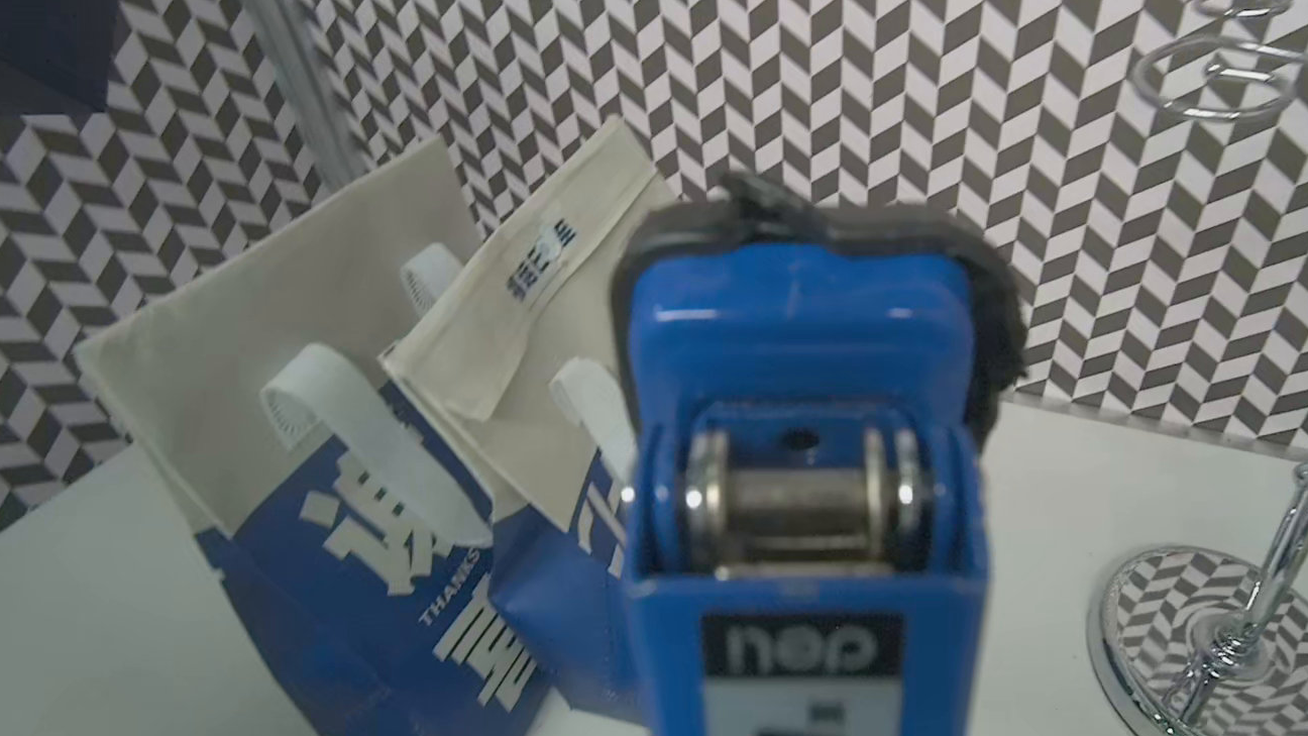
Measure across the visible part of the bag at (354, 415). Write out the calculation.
Actual size ~ 26.5 cm
Opposite edges: (254, 245), (532, 718)
Size in pixels = sqrt((532 - 254)**2 + (718 - 245)**2) = 549 px
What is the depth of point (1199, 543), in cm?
48.5
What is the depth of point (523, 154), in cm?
63.3
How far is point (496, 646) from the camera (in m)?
0.356
